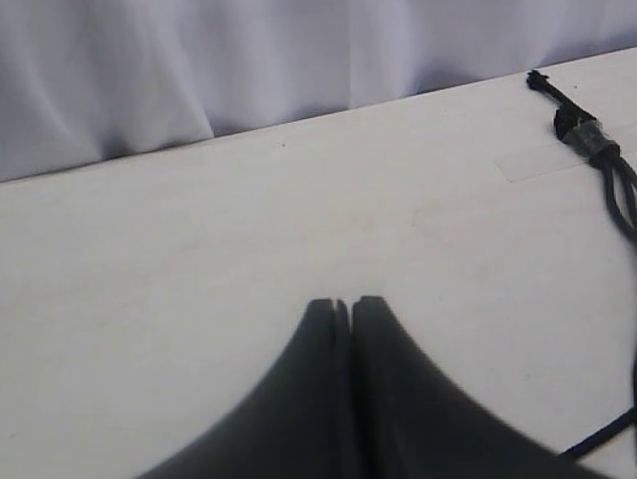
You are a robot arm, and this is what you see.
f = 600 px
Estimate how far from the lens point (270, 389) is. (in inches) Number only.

3

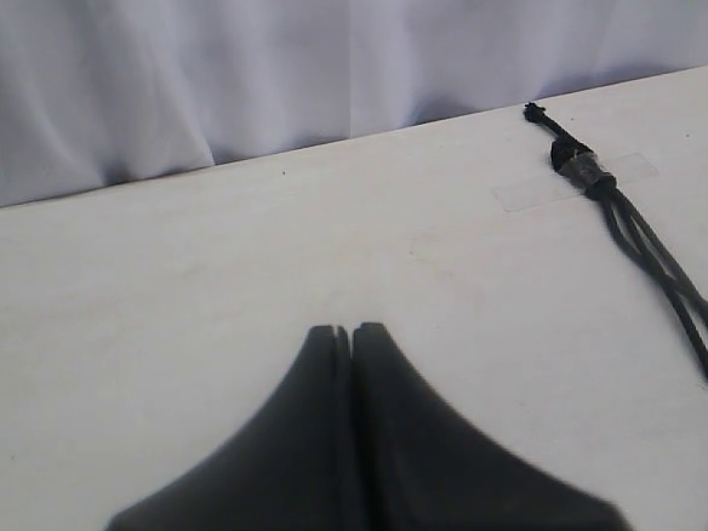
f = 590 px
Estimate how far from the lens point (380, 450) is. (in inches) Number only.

3

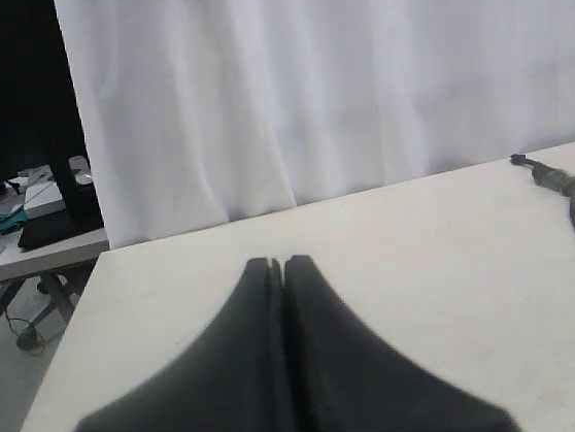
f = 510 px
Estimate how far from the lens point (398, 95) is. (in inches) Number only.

26

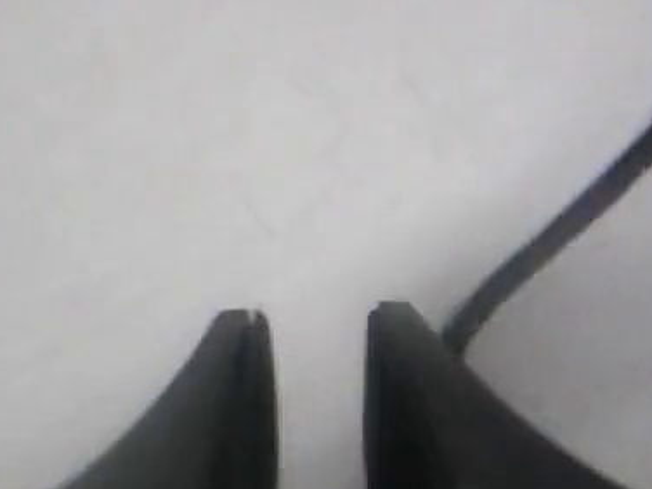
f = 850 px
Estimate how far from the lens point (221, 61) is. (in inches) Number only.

8

